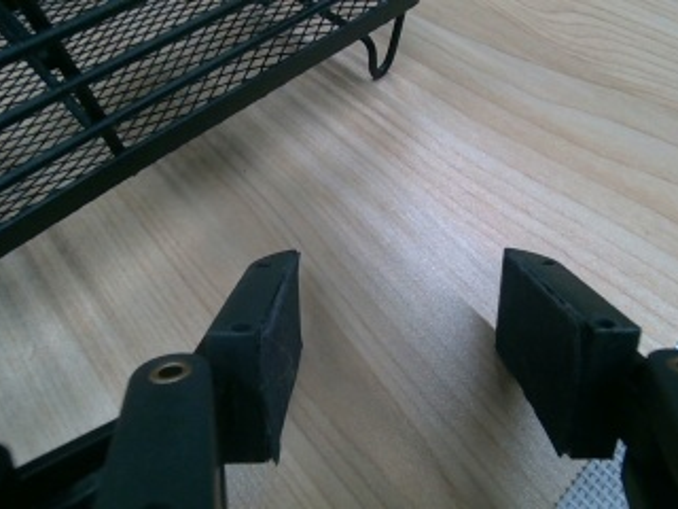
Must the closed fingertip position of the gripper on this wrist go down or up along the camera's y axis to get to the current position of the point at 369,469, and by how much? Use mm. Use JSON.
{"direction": "down", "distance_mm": 38}

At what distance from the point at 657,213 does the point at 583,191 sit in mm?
21

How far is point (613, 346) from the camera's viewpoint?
0.063m

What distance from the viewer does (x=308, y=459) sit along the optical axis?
9.7 cm

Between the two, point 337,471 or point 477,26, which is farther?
point 477,26

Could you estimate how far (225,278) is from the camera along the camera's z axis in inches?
4.75

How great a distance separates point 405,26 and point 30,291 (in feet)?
0.495

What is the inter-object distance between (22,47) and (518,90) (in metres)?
0.137

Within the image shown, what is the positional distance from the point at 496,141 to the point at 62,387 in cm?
13.4

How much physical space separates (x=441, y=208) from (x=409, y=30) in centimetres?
8.4

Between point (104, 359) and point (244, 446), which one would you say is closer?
point (244, 446)

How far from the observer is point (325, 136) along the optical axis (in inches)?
5.70

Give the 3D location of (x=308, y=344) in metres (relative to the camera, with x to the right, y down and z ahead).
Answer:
(-0.007, 0.021, 0.110)

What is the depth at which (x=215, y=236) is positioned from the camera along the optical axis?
128mm

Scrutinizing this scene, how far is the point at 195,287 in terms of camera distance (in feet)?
0.393

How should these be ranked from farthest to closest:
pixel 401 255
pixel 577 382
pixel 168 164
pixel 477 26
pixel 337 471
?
pixel 477 26, pixel 168 164, pixel 401 255, pixel 337 471, pixel 577 382

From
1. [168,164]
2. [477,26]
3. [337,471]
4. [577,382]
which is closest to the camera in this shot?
[577,382]

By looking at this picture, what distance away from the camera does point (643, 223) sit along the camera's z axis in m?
0.122

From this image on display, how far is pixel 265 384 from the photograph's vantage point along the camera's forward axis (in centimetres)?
6.9

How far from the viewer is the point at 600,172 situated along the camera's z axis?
0.132 m

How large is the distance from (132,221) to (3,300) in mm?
36

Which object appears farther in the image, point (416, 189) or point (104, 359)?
point (416, 189)

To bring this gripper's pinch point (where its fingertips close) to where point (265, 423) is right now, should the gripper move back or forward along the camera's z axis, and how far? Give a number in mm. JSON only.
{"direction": "back", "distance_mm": 42}

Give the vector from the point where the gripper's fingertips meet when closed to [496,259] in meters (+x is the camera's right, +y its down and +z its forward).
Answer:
(0.027, -0.005, 0.007)

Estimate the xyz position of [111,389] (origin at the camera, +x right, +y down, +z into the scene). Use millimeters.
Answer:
(-52, 31, 108)

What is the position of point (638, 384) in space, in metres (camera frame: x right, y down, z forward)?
(0.042, 0.018, 0.062)

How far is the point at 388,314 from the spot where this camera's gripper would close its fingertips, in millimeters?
9
